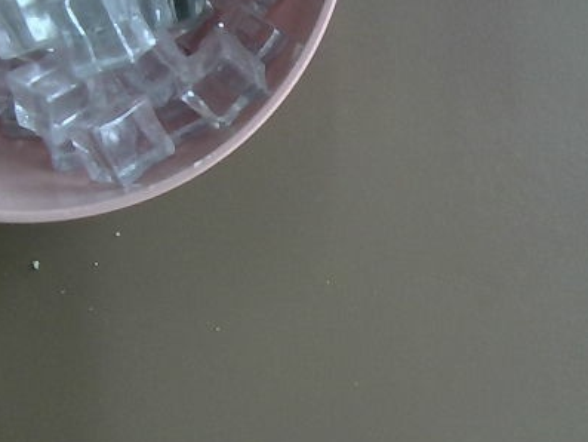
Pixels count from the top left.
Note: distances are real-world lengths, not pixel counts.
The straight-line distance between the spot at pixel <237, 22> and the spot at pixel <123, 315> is 14.8 cm.
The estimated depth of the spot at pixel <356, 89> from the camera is 30.6 cm.
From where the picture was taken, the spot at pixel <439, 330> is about 32.4 cm away.
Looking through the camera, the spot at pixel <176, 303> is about 31.6 cm away.
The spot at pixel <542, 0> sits 30.6 cm from the camera.
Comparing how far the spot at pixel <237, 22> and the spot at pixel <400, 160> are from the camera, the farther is the spot at pixel <400, 160>.
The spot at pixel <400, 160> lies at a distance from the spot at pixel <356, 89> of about 3.8 cm.
